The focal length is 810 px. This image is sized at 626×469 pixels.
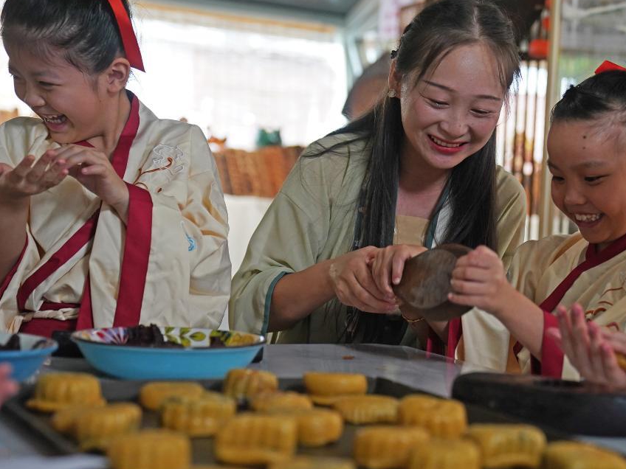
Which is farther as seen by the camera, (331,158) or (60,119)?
(331,158)

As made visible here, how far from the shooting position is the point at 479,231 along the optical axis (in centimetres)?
203

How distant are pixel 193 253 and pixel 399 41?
2.52ft

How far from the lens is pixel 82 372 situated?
1137 millimetres

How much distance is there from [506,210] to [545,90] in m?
1.26

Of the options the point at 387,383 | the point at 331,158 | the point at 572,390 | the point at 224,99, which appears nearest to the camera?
the point at 572,390

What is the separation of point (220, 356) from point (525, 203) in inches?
49.4

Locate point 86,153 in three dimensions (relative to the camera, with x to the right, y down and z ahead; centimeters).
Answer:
(-42, -15, 152)

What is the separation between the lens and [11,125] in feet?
6.19

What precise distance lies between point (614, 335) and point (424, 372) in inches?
11.7

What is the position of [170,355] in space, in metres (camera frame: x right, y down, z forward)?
(-0.18, 0.15, 1.03)

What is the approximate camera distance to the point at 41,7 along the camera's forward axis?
1.70m

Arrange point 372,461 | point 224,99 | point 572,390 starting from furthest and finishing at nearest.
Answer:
point 224,99 > point 572,390 > point 372,461

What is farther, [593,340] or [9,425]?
[593,340]

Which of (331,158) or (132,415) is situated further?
(331,158)

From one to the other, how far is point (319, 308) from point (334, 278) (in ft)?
1.13

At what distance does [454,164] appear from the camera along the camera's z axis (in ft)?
6.25

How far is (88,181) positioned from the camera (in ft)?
5.15

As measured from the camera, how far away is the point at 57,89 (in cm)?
168

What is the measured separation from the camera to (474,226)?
203 cm

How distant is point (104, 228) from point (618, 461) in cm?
121

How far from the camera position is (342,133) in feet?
7.27

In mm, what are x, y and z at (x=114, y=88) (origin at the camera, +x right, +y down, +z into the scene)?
(-436, -321, 1793)
